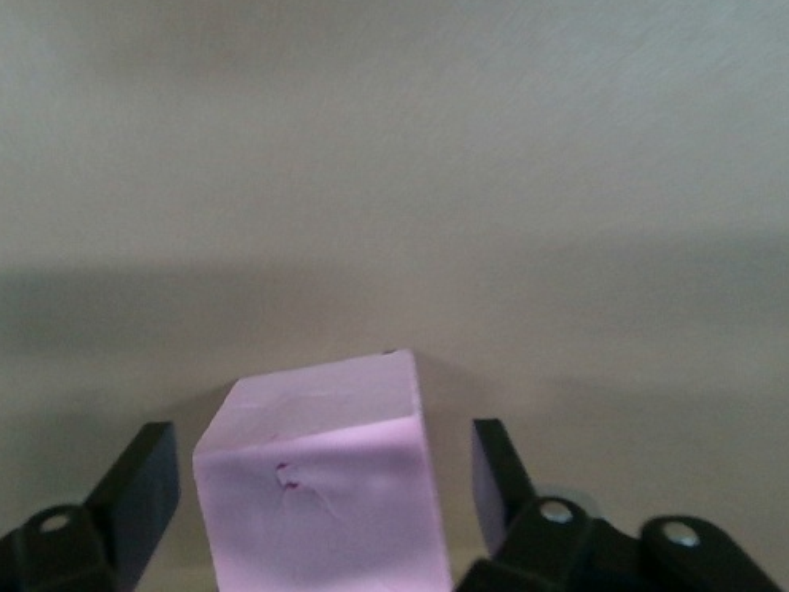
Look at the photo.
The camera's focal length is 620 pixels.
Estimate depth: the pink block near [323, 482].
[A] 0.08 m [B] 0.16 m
B
